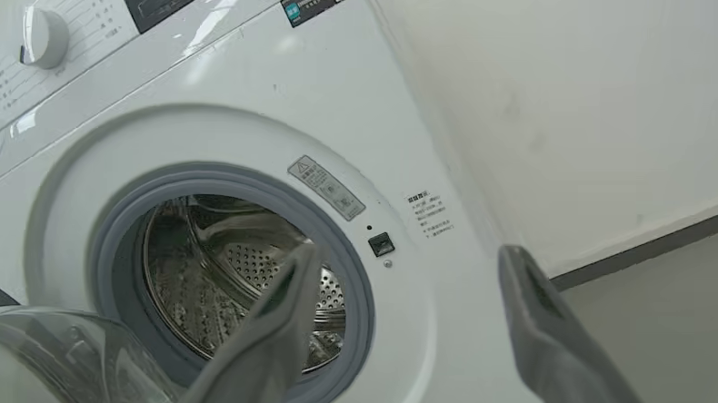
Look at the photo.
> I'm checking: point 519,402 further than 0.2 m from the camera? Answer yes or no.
yes
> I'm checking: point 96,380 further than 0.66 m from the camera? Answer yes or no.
no
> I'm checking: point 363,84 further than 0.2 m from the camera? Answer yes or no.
yes
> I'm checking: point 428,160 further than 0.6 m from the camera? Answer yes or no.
no
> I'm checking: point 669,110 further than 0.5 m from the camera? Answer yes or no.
yes
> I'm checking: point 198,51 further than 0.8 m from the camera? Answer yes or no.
no
